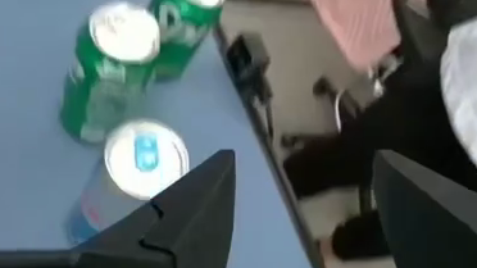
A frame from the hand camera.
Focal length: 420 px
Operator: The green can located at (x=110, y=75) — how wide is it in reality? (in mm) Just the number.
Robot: 56
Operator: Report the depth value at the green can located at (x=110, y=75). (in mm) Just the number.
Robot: 311
